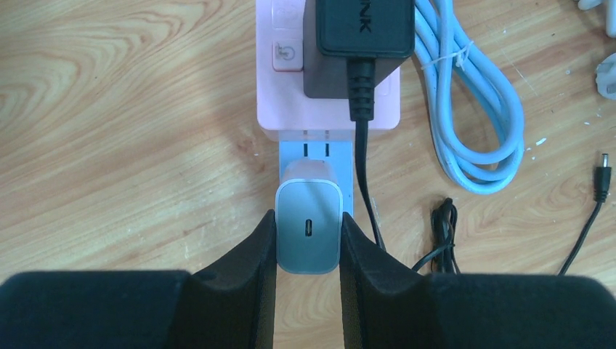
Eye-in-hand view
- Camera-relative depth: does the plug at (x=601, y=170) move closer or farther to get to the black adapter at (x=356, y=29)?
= closer
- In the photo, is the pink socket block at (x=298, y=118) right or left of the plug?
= left
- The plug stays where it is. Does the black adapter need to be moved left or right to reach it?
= right
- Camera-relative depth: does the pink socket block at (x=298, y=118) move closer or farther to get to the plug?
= farther
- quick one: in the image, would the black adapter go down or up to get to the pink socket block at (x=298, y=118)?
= down
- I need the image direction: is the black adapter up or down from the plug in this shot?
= up
